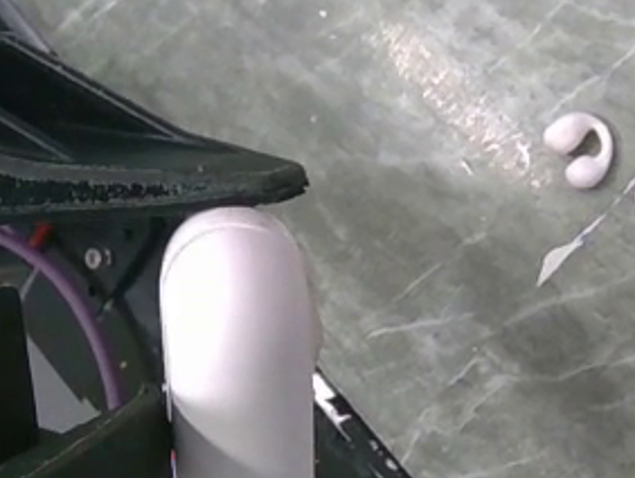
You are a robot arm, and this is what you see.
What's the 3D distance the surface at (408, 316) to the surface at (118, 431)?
25 cm or so.

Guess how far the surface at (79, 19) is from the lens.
Depth: 48 cm.

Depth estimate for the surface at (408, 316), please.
About 38 cm.

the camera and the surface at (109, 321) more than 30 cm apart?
Yes

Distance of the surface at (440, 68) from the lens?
The depth is 36 cm.

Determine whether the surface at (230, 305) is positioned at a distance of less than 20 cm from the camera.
Yes

